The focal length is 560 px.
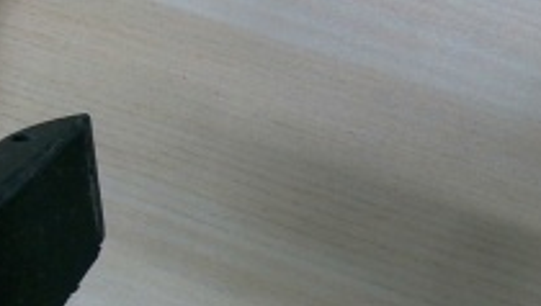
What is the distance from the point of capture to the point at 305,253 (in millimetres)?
131

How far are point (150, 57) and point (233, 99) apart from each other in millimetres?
24

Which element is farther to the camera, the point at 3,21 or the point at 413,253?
the point at 3,21

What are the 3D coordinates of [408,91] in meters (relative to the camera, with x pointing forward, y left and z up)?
(0.132, -0.033, 0.015)

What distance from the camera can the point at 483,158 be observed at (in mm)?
128

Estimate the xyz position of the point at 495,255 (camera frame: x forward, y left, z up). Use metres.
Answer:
(0.125, -0.051, -0.023)

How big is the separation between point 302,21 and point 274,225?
0.050 m

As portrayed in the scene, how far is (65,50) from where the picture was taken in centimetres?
14.7

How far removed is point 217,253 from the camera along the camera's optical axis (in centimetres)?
13.4

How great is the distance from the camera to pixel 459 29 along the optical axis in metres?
0.132

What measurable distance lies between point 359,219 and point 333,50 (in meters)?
0.042

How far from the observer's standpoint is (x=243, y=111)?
13.8 cm

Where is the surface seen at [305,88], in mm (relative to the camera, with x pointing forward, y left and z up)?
(136, -9, 16)

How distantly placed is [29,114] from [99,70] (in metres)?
0.020

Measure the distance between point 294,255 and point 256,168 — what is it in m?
0.022

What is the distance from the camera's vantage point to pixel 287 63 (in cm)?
13.8

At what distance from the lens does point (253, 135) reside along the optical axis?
0.449ft

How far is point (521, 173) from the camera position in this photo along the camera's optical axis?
0.126 meters

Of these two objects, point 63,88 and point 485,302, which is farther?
point 63,88

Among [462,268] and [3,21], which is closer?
[462,268]

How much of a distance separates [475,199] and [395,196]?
0.060 feet
